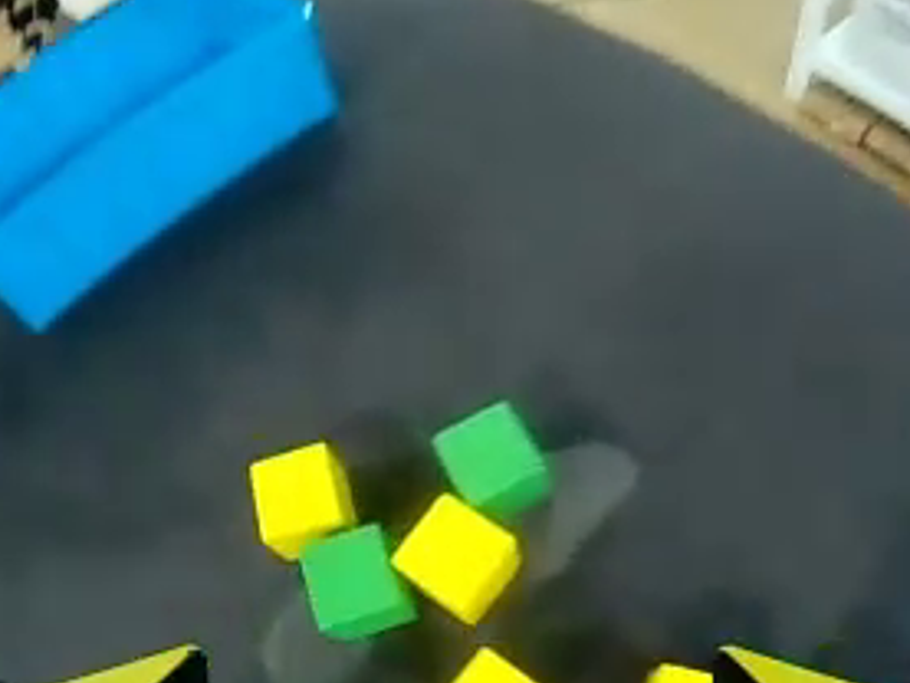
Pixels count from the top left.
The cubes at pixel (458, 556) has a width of 1.4 in.
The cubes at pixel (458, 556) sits 8.8 in from the camera.
